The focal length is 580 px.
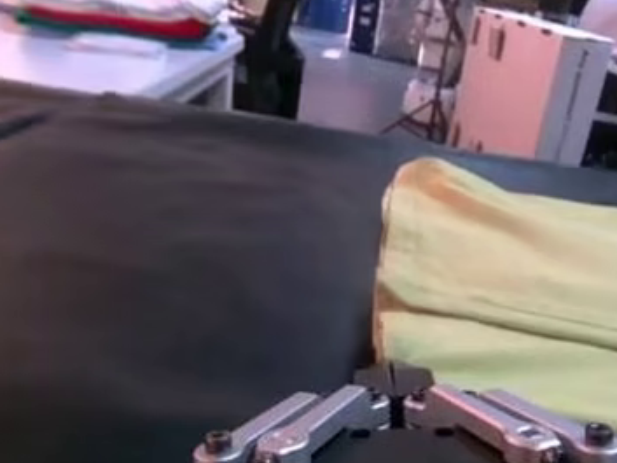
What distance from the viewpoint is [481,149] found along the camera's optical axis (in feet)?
5.099

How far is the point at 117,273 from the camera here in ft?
1.033

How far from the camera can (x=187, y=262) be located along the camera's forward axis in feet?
1.090

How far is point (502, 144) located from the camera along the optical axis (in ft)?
4.588

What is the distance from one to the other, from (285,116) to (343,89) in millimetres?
2520

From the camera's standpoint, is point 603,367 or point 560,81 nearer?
point 603,367

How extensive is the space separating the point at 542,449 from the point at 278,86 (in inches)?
73.44

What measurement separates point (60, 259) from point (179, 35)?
0.686m

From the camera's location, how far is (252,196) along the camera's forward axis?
42.7 centimetres

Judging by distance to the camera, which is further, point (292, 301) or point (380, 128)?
point (380, 128)

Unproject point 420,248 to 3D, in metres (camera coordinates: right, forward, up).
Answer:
(0.070, 0.349, -0.011)

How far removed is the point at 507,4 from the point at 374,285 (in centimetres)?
204.2

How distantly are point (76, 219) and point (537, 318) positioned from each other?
10.87 inches

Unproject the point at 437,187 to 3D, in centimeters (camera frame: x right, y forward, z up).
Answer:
(9.6, 41.8, 3.2)

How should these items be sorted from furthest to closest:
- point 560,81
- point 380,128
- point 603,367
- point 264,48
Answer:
point 380,128 > point 264,48 > point 560,81 > point 603,367

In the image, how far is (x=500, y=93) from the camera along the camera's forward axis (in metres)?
1.429

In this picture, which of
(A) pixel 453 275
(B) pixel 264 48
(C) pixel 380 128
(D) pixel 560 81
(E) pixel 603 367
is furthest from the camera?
(C) pixel 380 128

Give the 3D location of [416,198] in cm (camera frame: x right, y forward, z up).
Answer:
(7.9, 41.2, 2.4)

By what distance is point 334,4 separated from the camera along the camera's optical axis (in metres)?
7.121

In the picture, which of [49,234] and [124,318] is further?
[49,234]

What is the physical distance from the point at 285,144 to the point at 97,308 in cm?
29.1

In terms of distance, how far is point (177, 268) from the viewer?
0.327 meters

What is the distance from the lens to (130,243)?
346 millimetres
